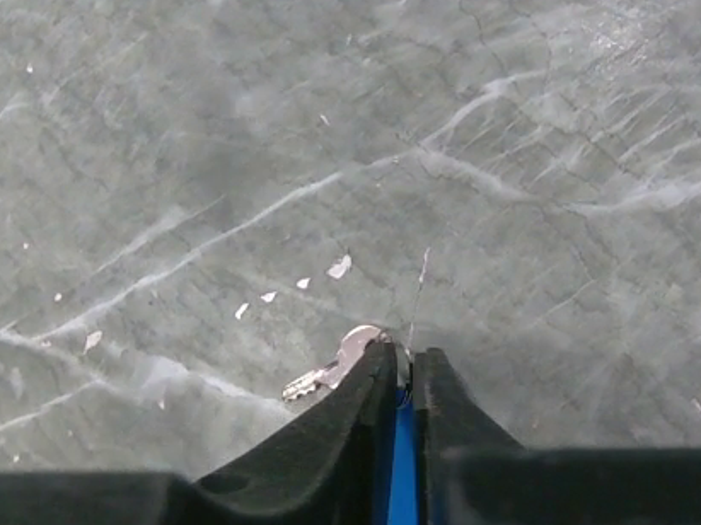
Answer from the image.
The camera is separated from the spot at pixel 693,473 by 3.2 centimetres.
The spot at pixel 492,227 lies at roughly 15.1 centimetres from the camera.
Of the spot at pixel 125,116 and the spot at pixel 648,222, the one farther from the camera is the spot at pixel 125,116.
